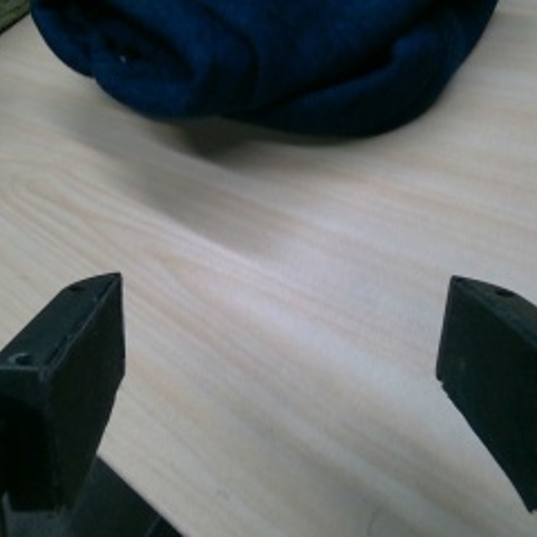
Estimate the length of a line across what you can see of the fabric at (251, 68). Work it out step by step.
Physical size ≈ 17.2 cm
Edge pixels: (72, 68), (457, 68)
Apparent size = 457 - 72 = 385 px
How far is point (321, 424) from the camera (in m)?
0.139
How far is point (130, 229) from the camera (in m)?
0.209
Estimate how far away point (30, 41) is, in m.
0.360
